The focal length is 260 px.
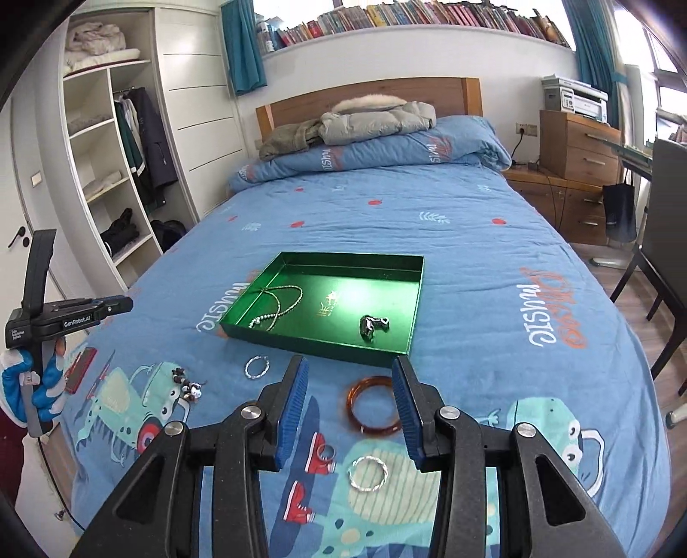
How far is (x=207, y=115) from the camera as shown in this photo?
1.34 meters

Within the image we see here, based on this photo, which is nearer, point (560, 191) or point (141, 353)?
point (141, 353)

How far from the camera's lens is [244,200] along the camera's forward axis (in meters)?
1.18

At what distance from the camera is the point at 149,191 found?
3.715 feet

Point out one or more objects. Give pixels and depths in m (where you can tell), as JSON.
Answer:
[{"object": "small metal charm", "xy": [372, 324], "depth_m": 0.368}, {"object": "silver hoop", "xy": [368, 472]}, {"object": "small ring", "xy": [326, 452]}, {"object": "green tray", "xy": [316, 341], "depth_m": 0.334}, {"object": "red-cased phone", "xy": [80, 369]}, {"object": "bead necklace", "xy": [279, 307]}]

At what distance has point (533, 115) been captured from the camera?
1168 millimetres

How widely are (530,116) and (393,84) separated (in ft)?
3.17

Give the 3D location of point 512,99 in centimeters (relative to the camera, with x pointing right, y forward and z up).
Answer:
(107.8, 115.4, 129.0)

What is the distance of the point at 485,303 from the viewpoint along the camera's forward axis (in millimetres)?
380

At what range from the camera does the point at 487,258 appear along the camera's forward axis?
476mm

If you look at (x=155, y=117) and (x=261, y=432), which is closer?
(x=261, y=432)

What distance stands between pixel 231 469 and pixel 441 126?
1511mm

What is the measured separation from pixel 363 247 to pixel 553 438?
50.4 cm

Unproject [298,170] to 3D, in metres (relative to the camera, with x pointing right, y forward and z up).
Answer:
(-0.278, 1.307, 0.665)

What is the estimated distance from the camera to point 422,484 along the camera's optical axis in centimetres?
20.4

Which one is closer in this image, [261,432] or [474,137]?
[261,432]

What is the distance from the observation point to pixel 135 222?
1131 mm

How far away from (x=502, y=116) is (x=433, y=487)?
1971 mm
